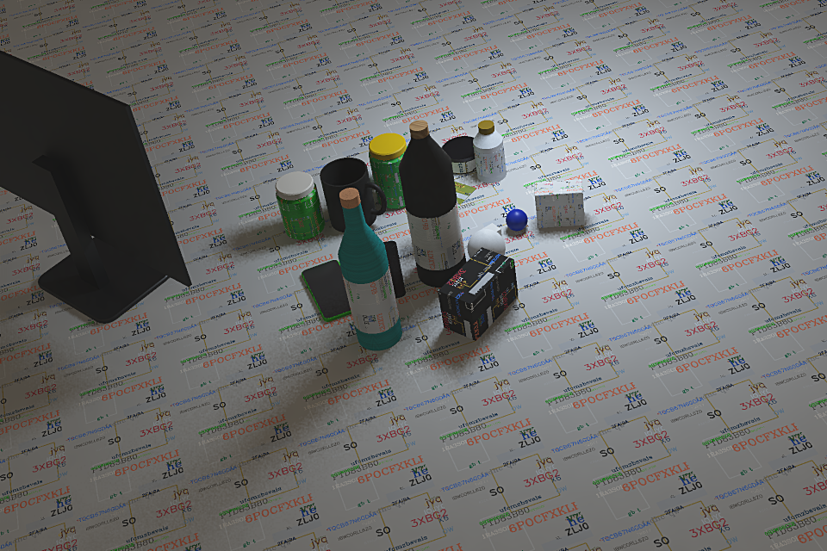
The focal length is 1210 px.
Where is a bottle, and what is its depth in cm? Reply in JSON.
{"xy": [367, 279], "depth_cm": 190.6}
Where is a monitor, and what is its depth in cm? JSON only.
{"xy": [86, 189], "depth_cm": 205.2}
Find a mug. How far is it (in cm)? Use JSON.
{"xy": [345, 178], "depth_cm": 227.7}
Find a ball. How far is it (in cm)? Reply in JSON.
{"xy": [516, 219], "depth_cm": 216.4}
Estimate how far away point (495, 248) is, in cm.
208.6
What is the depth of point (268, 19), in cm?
291.5
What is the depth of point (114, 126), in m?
1.839
